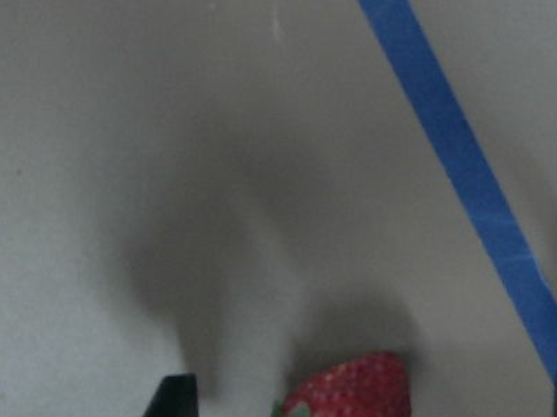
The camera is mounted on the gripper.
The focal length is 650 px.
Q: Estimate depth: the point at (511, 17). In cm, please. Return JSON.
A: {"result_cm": 13.9}
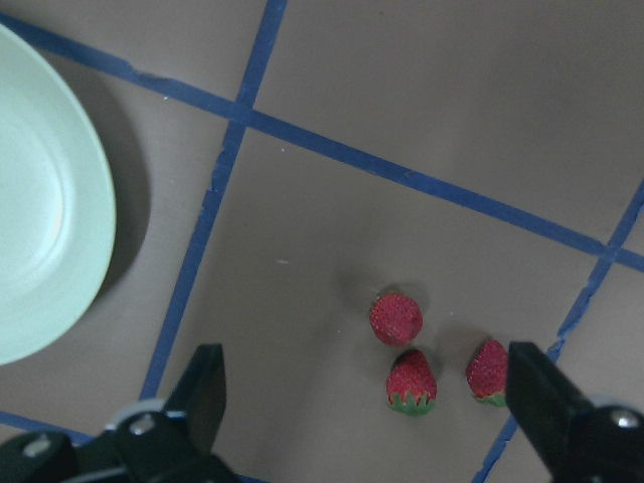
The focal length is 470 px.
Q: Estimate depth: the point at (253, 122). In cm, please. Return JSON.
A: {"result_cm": 26.0}
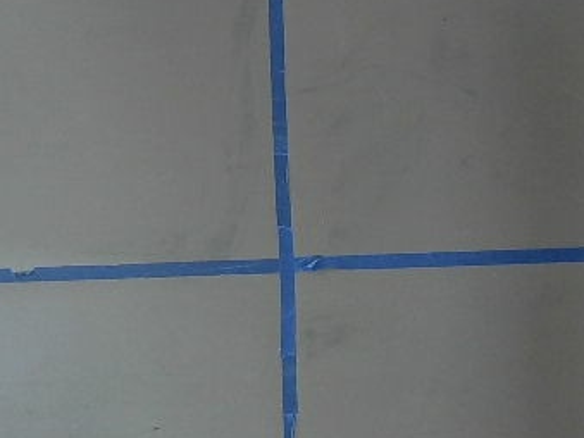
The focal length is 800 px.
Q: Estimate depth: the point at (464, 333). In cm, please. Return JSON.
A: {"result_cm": 56.0}
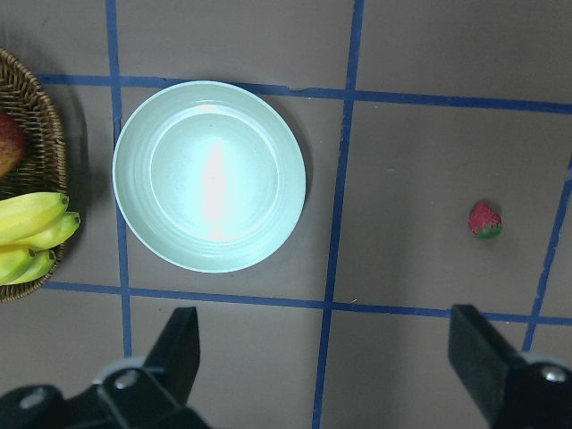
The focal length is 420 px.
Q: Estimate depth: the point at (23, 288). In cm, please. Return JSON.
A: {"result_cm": 46.4}
